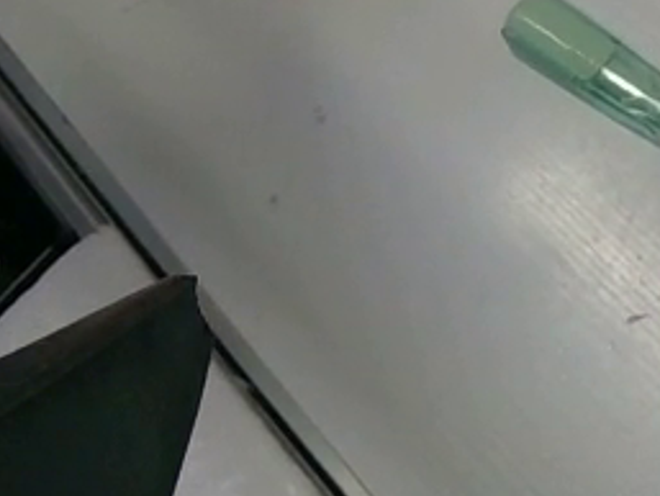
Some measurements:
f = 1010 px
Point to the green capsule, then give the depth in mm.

column 599, row 62, 365 millimeters

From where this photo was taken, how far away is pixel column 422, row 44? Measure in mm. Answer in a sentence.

Its depth is about 419 millimeters.

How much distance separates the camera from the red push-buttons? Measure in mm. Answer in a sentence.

I don't see any red push-buttons in this image.

